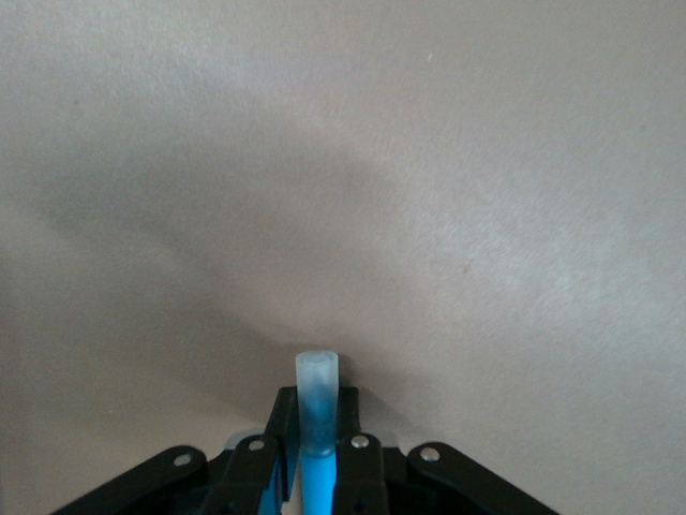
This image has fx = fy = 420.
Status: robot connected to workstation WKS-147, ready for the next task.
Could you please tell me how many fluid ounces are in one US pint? 16 US fluid ounces
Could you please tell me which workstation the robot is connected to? WKS-147
Calculate the distance from the blue marker located at (318, 412) to the spot at (385, 250). (Unit: centimetres) Digits only. 6
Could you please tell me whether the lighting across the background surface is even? No, the surface has soft, darker shadows in some areas and brighter patches in others.
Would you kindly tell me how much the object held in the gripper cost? I can't tell its price from the photo.
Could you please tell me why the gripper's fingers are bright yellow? They're actually black.
